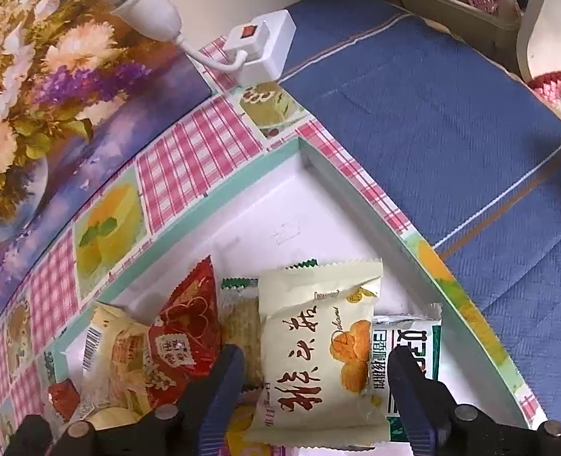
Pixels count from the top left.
Question: Could you estimate how far the point at (537, 368) is from the camera?
Answer: Somewhere near 12.0cm.

Question: The point at (497, 91) is further than the point at (296, 389) by how much?
Answer: My estimate is 8.2cm.

Question: Depth ordering question: the point at (344, 99) in front of the point at (501, 415) relative to the camera? Reply YES or NO.
Answer: NO

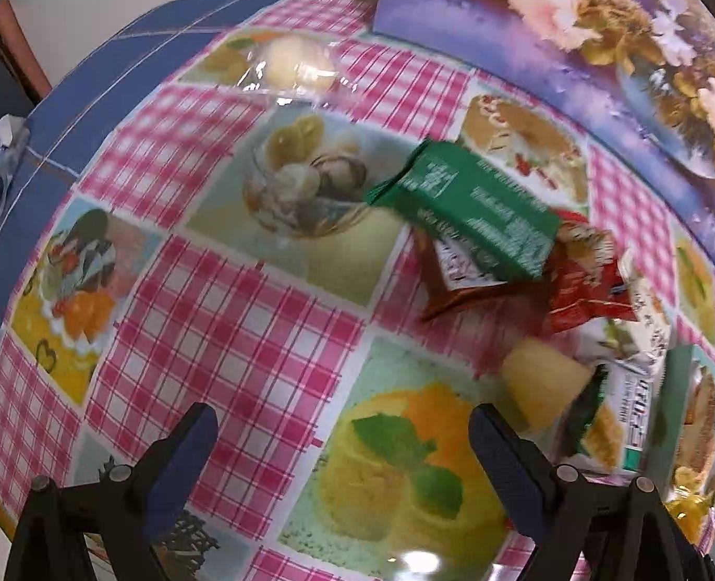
Question: Could you estimate how far the point at (351, 465) is from the camera?
Answer: Somewhere near 13.2cm.

Question: Depth ordering question: the point at (195, 395) in front of the point at (489, 303) relative to the camera? Reply YES or NO.
Answer: YES

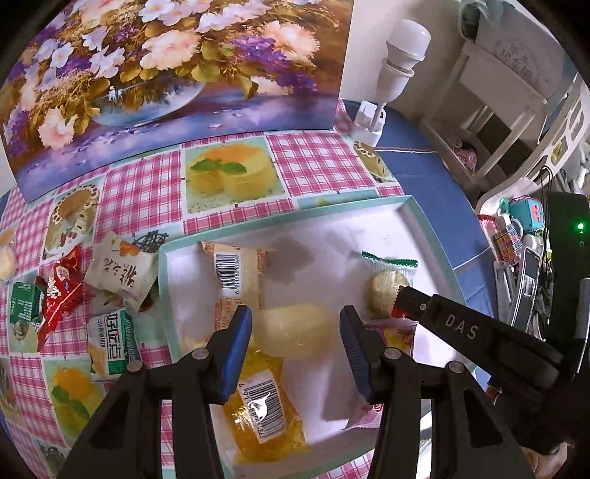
Question: Could you estimate how far the point at (240, 145) is from the camera?
Answer: Somewhere near 28.5cm.

Question: Depth ordering question: the point at (195, 273) in front of the point at (309, 67) relative to the camera? Reply YES or NO.
Answer: YES

